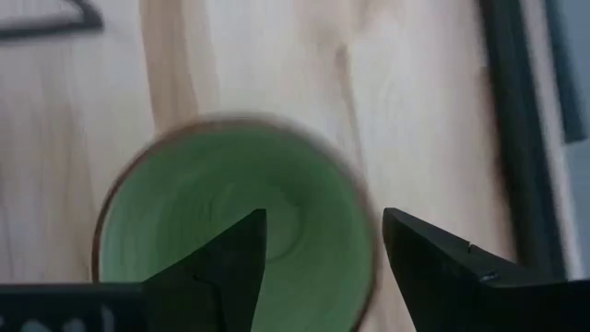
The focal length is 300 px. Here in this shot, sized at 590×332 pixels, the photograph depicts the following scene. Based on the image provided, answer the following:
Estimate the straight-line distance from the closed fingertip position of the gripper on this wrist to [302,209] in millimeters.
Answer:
85

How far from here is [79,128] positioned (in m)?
0.190

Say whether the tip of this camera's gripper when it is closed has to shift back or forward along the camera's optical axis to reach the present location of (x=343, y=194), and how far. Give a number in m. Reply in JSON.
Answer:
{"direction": "forward", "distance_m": 0.088}

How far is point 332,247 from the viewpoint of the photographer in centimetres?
19.4

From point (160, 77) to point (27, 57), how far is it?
0.278 ft

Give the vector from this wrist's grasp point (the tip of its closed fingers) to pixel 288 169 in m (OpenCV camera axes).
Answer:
(-0.016, -0.018, 0.083)

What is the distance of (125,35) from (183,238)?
137 millimetres

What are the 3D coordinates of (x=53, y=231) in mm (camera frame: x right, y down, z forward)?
(-155, 40, 188)

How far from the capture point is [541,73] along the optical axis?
0.642 feet

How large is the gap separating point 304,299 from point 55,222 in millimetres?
166

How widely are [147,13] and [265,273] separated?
0.612 feet

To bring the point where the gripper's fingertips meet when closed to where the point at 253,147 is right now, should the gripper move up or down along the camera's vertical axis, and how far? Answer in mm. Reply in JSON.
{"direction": "up", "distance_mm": 32}

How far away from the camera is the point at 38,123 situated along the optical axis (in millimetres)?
189

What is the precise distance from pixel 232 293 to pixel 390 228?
5.5 cm

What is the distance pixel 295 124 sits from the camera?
0.651 feet

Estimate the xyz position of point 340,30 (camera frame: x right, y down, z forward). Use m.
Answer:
(0.030, -0.093, 0.201)

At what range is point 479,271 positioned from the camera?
60 mm

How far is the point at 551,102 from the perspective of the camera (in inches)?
7.85

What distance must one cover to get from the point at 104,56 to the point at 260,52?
0.101 metres

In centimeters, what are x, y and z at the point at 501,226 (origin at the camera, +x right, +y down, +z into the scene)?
(14.2, 4.0, 20.4)

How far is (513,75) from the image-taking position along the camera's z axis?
19.6cm

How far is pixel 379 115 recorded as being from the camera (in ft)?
0.661
